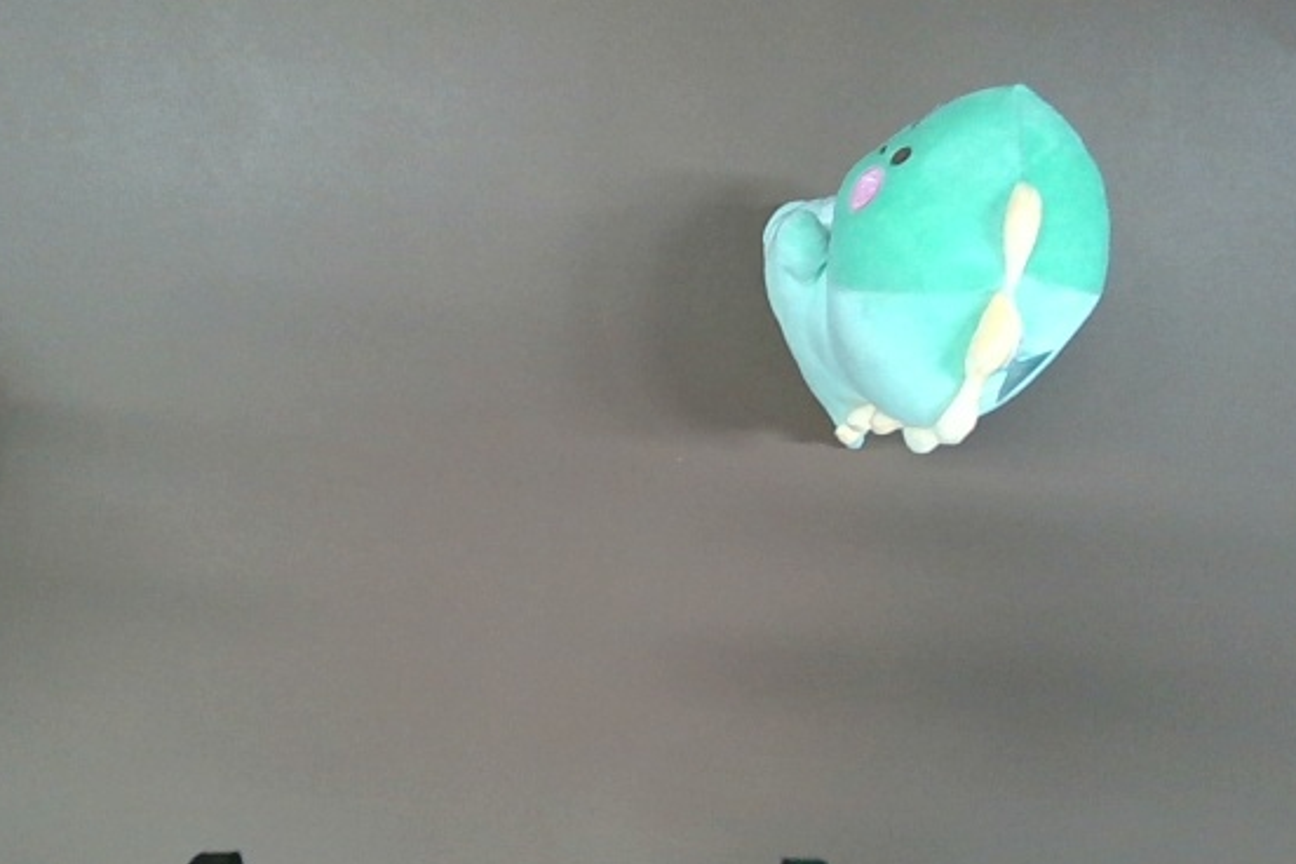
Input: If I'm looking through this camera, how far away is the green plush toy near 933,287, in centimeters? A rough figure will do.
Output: 33 cm
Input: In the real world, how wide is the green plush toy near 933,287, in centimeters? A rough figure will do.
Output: 11 cm
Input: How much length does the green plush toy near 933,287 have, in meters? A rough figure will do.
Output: 0.16 m
